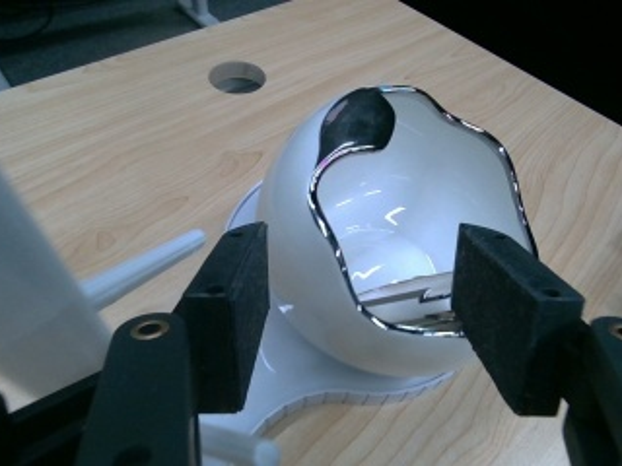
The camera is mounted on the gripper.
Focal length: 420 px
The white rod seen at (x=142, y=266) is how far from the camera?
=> The camera sees the white rod seen at (x=142, y=266) at a depth of 109 millimeters.
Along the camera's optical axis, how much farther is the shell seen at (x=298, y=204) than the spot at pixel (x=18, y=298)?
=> Seen from the camera, the shell seen at (x=298, y=204) lies further off than the spot at pixel (x=18, y=298) by about 91 millimeters.
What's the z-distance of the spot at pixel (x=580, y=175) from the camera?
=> The z-distance from the camera to the spot at pixel (x=580, y=175) is 339 millimeters.
